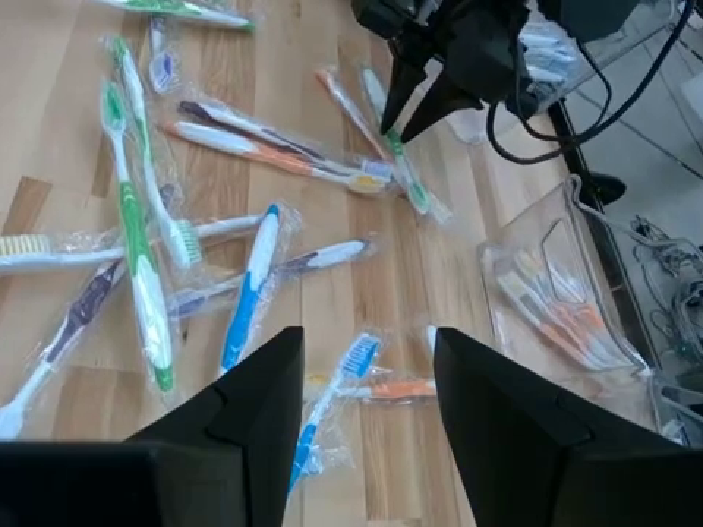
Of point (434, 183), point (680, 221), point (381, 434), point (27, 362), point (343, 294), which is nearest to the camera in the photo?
point (27, 362)

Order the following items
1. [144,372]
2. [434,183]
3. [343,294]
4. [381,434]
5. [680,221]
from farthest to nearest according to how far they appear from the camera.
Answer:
1. [680,221]
2. [434,183]
3. [343,294]
4. [381,434]
5. [144,372]

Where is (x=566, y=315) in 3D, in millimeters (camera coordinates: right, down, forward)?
(214, 52, 488)

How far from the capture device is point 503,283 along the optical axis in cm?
45.6

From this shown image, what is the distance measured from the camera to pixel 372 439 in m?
0.310

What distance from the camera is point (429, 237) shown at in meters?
0.439

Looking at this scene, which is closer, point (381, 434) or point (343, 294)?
point (381, 434)

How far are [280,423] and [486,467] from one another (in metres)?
0.035

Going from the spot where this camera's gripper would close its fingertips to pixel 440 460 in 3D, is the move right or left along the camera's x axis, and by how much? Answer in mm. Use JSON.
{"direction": "right", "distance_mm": 57}

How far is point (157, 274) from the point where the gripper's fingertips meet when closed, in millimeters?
175

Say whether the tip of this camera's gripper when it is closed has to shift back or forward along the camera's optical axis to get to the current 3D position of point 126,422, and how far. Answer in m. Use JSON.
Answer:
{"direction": "forward", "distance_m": 0.119}

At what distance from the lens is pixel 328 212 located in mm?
376

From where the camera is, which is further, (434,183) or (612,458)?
(434,183)

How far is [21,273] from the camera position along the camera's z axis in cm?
22.7

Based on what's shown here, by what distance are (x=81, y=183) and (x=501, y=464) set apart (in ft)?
0.896

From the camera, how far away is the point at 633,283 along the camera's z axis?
2.043 ft

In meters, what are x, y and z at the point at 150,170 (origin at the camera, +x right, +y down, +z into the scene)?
(-0.118, -0.054, 0.272)

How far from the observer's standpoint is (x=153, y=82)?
0.320 m

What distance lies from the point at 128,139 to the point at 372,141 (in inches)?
9.28

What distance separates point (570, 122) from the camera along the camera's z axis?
2.452 ft

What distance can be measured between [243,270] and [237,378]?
0.233 m

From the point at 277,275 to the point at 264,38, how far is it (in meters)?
0.238

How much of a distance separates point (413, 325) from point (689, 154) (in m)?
4.912

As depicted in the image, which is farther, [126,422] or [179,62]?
[179,62]

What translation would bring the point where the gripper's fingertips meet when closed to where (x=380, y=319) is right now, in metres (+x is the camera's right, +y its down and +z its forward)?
(0.017, 0.023, 0.249)

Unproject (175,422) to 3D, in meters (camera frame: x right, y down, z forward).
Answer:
(-0.024, 0.021, 0.062)

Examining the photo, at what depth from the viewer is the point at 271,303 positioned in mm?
307
